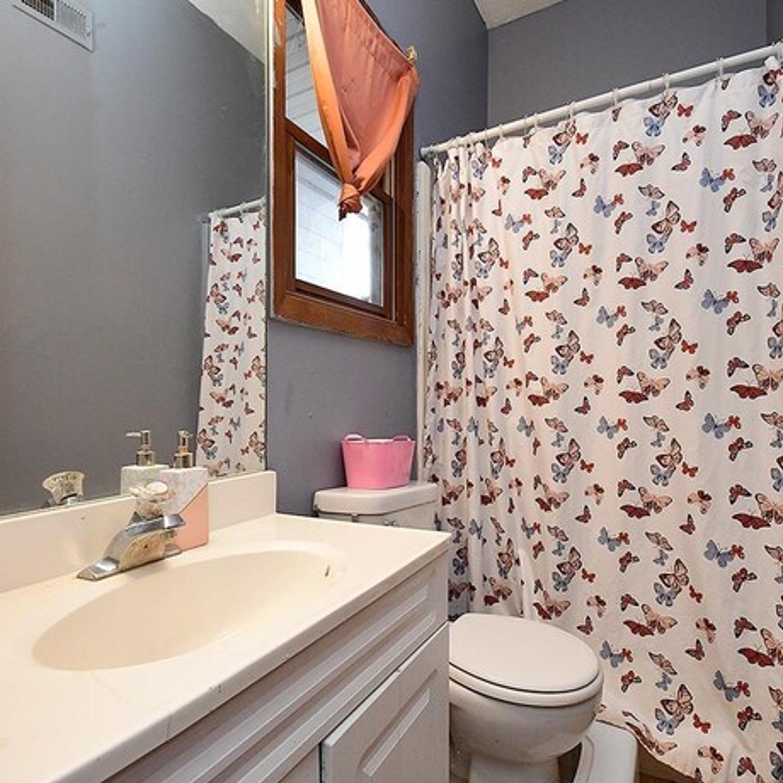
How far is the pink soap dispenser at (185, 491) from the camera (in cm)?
77.9
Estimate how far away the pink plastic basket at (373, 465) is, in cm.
122.6
